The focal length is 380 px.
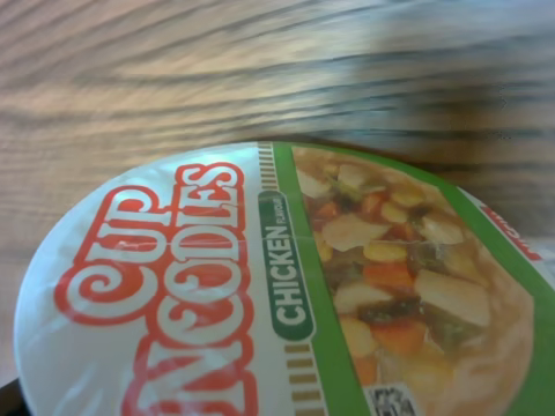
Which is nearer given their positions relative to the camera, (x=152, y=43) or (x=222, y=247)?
(x=222, y=247)

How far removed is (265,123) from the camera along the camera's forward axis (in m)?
0.127

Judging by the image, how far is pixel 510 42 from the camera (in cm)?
9.5

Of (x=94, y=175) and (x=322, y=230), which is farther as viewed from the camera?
(x=94, y=175)

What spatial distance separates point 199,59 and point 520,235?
0.117m

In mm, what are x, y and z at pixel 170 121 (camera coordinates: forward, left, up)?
(141, 40, 32)

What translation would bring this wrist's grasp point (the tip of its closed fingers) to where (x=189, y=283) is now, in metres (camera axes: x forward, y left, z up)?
(-0.019, 0.021, 0.019)

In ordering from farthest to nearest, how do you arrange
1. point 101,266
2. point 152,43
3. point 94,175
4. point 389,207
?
1. point 94,175
2. point 152,43
3. point 389,207
4. point 101,266

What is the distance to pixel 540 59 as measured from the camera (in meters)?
0.094

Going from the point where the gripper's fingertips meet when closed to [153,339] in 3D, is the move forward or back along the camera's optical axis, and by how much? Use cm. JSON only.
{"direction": "back", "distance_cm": 2.9}

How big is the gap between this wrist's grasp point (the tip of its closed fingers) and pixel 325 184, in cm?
4.4

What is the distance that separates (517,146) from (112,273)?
0.108 meters

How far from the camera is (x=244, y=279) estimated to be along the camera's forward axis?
3.03 inches

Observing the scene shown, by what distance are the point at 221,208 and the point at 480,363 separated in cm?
6.6

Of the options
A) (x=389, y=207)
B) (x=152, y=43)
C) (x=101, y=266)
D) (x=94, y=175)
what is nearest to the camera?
(x=101, y=266)

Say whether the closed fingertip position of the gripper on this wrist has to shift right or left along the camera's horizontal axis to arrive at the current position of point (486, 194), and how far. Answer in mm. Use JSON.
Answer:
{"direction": "right", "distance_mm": 59}

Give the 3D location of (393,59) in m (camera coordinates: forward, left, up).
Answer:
(0.106, -0.034, 0.043)

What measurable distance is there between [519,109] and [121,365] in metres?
0.112

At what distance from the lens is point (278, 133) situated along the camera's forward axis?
0.126 m

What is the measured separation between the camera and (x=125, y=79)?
5.60 inches

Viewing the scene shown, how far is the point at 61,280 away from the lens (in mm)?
75

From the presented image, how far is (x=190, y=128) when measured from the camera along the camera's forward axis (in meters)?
0.139

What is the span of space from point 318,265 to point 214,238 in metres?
0.025

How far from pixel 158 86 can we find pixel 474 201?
0.371 ft

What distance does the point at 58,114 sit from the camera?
0.526 feet

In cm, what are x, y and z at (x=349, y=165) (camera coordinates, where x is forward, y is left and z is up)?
(11.2, -2.2, 1.3)

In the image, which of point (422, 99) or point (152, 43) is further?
point (152, 43)
